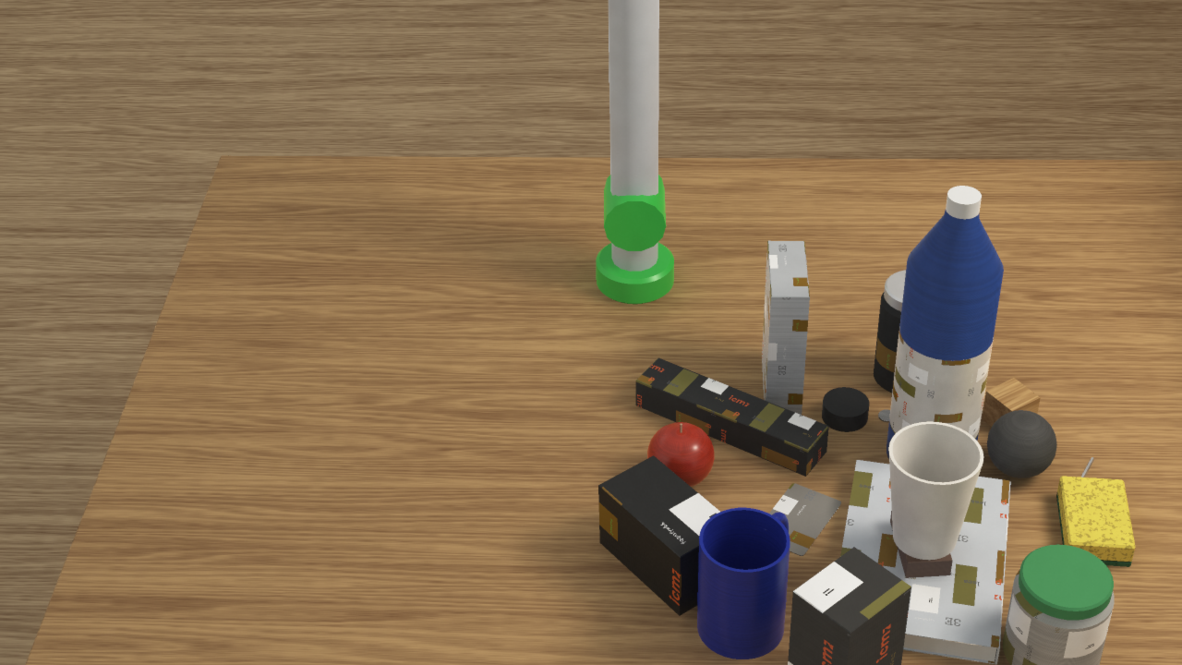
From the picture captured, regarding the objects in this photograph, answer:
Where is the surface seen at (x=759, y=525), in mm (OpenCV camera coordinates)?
(149, 171, 1552)

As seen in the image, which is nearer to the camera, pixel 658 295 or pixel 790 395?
pixel 790 395

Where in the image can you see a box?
(785, 324)

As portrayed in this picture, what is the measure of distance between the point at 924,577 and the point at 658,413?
0.347 m

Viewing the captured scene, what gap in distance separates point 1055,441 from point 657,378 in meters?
0.402

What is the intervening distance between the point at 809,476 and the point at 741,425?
0.083 meters

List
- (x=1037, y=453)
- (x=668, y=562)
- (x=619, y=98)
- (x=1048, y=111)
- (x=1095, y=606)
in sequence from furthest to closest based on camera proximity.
(x=1048, y=111) > (x=619, y=98) > (x=1037, y=453) > (x=668, y=562) > (x=1095, y=606)

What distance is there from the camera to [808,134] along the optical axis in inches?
142.96

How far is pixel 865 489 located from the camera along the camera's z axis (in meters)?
1.692

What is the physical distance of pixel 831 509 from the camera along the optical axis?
66.95 inches

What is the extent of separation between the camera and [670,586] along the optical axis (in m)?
1.586

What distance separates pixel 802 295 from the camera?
5.631 ft

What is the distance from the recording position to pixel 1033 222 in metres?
2.074

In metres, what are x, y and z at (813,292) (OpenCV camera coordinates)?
(0.250, -0.045, 1.976)

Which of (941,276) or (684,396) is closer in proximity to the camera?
(941,276)

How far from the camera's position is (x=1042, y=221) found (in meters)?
2.075

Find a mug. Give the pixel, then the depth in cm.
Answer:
(739, 596), 150.5 cm

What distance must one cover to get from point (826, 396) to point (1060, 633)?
40.7cm

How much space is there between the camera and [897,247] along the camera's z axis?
2.041 metres
